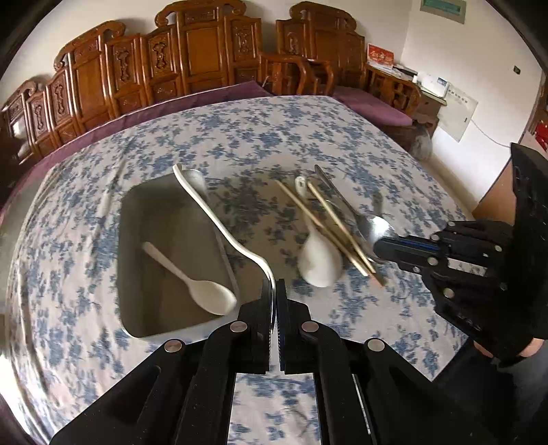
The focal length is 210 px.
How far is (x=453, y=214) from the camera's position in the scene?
0.33m

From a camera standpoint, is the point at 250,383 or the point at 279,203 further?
the point at 279,203

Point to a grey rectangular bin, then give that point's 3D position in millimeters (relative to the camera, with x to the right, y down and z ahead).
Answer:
[137, 212], at (-198, -29, 259)

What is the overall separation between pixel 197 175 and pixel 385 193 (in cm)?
32.0

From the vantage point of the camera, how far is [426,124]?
1188 millimetres

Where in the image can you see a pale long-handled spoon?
[231, 238]

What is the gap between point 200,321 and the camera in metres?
0.21

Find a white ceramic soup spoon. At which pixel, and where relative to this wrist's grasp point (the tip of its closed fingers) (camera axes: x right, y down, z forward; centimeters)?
(319, 264), offset (5.2, 0.1, 10.3)

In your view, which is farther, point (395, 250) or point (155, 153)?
point (155, 153)

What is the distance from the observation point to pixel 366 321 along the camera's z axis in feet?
0.70

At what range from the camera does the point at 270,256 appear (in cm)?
25.8

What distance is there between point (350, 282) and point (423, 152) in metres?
1.76

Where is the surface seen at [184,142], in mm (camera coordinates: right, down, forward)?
(-197, -200, 405)

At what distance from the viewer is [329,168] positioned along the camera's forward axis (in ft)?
1.22

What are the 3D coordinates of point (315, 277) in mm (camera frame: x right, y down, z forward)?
(48, 50, 235)

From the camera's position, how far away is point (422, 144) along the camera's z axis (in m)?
1.30

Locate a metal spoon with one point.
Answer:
(372,224)

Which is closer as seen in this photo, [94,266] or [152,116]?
[94,266]

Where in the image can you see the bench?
[197, 54]

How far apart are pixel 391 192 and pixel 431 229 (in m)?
0.10

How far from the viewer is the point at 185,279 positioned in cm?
22.3

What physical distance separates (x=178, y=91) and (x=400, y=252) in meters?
1.29
